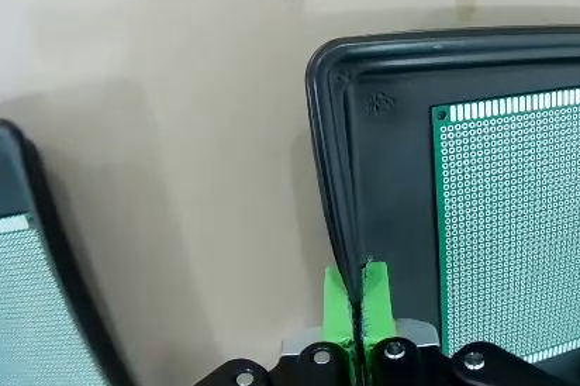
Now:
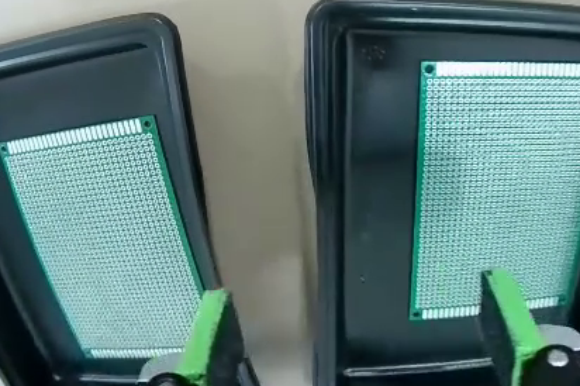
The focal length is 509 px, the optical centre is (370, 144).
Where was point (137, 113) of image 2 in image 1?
[16, 210]
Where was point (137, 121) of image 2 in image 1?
[22, 217]
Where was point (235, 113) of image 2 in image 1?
[112, 204]
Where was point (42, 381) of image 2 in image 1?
out of view
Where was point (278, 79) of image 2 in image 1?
[148, 167]
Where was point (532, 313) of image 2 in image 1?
hidden
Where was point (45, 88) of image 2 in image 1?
out of view
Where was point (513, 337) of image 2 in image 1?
on the gripper
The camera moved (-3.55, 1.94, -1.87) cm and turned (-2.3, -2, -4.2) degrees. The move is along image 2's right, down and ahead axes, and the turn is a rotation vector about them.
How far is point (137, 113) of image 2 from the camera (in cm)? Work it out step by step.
Match in image 1: (16, 210)
Lens distortion: too large to triangulate
Estimated depth ≈ 17.9 cm
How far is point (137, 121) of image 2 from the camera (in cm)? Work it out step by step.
Match in image 1: (22, 217)
Lens distortion: too large to triangulate
Estimated depth ≈ 18.0 cm
